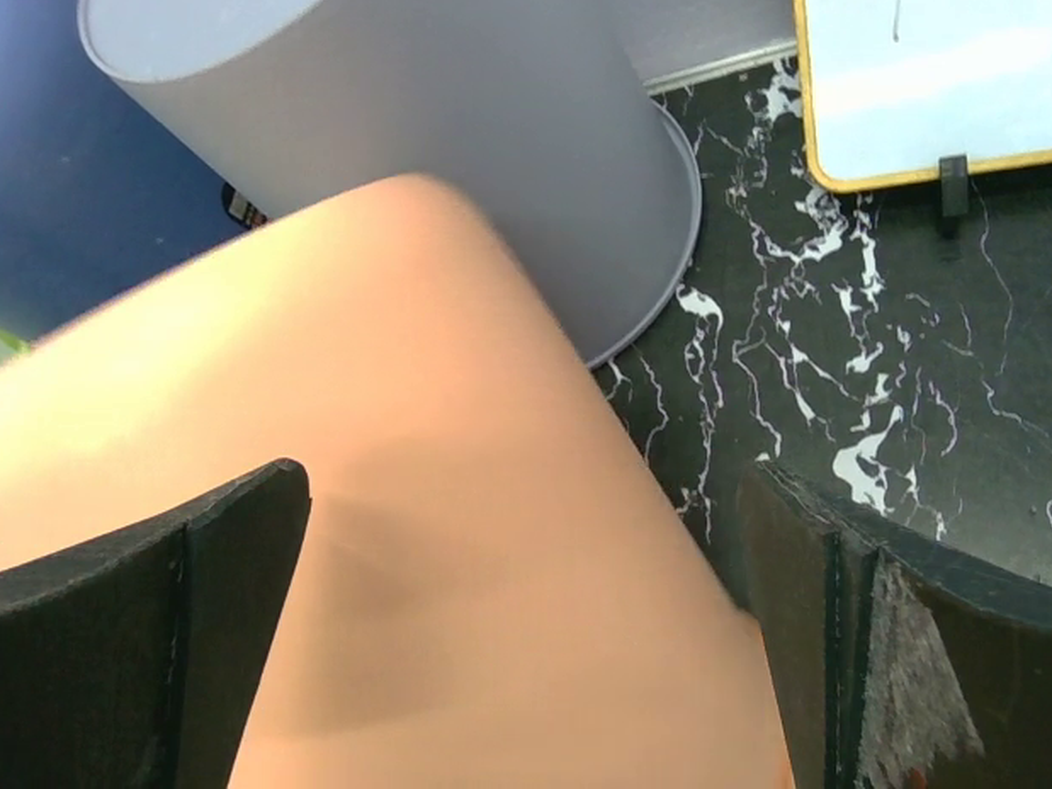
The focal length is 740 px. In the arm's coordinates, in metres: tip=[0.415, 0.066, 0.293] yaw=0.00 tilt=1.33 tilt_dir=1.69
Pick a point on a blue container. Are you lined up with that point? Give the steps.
Blue container: pixel (28, 198)
Spot straight below the gripper: (754, 620)
Offset right in the picture ≈ -0.310 m
Offset up in the picture ≈ 0.203 m
Picture right, in the arm's axes = (cos(yaw), sin(yaw)) = (cos(0.00), sin(0.00)) = (1.000, 0.000)
Picture up, in the arm's axes = (-sin(yaw), cos(yaw)) = (0.000, 1.000)
Move = offset right × picture right + offset up × picture up = -0.310 × (1.000, 0.000) + 0.203 × (0.000, 1.000) = (-0.310, 0.203) m
Goal = tip + move = (0.415, 0.066) + (-0.310, 0.203) = (0.105, 0.269) m
Distance to move = √((-0.310)² + 0.203²) = 0.371 m
Lined up (within 0.02 m)? 0.371 ≥ 0.02, so no
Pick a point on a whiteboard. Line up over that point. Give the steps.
Whiteboard: pixel (1013, 70)
Spot straight below the gripper: (754, 620)
Offset right in the picture ≈ 0.172 m
Offset up in the picture ≈ 0.255 m
Picture right, in the arm's axes = (cos(yaw), sin(yaw)) = (cos(0.00), sin(0.00)) = (1.000, 0.000)
Picture up, in the arm's axes = (-sin(yaw), cos(yaw)) = (0.000, 1.000)
Move = offset right × picture right + offset up × picture up = 0.172 × (1.000, 0.000) + 0.255 × (0.000, 1.000) = (0.172, 0.255) m
Goal = tip + move = (0.415, 0.066) + (0.172, 0.255) = (0.587, 0.321) m
Distance to move = √(0.172² + 0.255²) = 0.308 m
Lined up already (within 0.02 m)? 0.308 ≥ 0.02, so no
